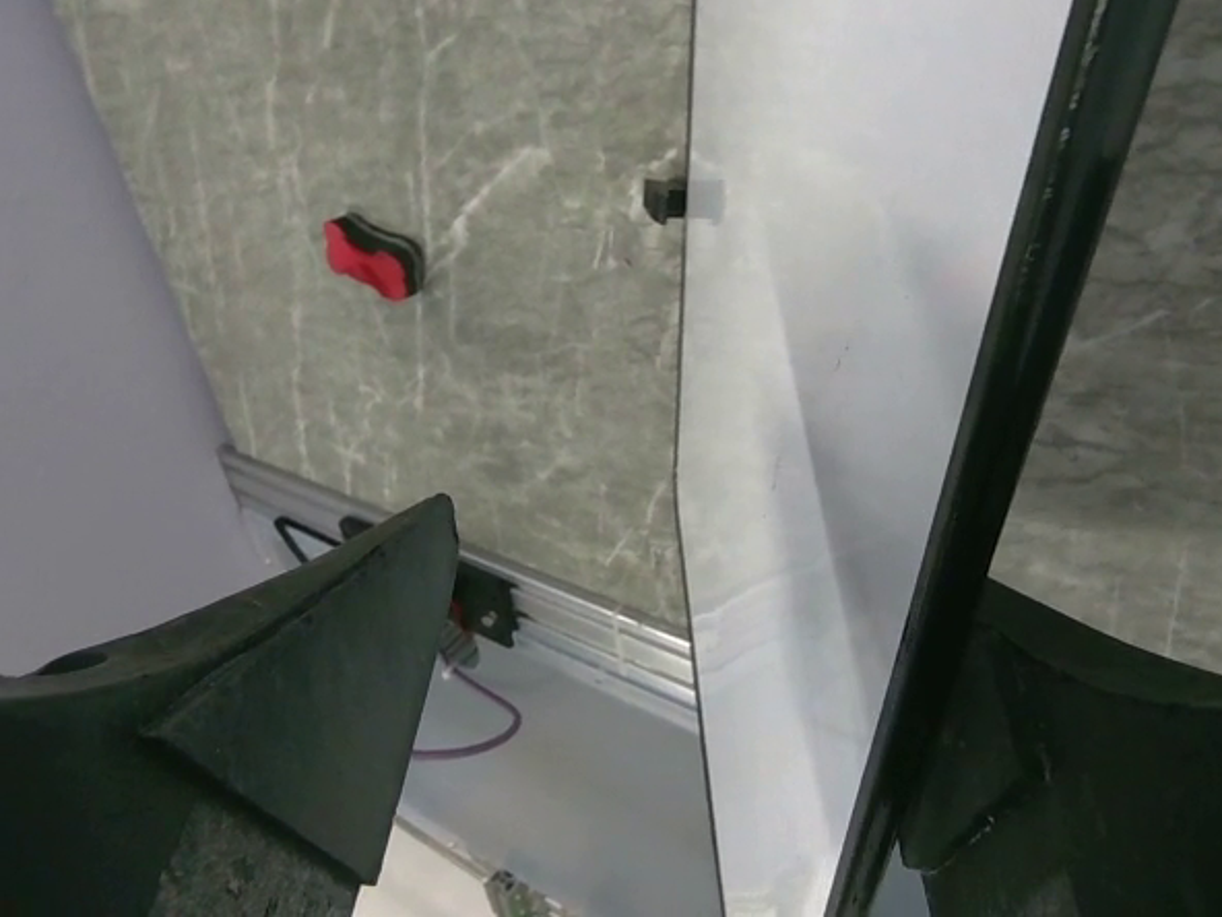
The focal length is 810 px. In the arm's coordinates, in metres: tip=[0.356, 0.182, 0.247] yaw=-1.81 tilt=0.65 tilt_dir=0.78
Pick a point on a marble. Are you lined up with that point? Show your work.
Marble: pixel (475, 85)
Spot straight below the gripper: (993, 197)
Offset right in the image: about -0.269 m
Offset up in the image: about 0.020 m
Image right, in the arm's axes = (cos(yaw), sin(yaw)) = (cos(-1.81), sin(-1.81)) = (-0.237, -0.972)
Image up, in the arm's axes = (-sin(yaw), cos(yaw)) = (0.972, -0.237)
Move = offset right * image right + offset up * image up = -0.269 * (-0.237, -0.972) + 0.020 * (0.972, -0.237) = (0.083, 0.257) m
Target = tip + move = (0.356, 0.182) + (0.083, 0.257) = (0.439, 0.439) m
Length of the move = sqrt(0.083^2 + 0.257^2) = 0.270 m
Lined up (within 0.02 m)? 0.270 >= 0.02, so no
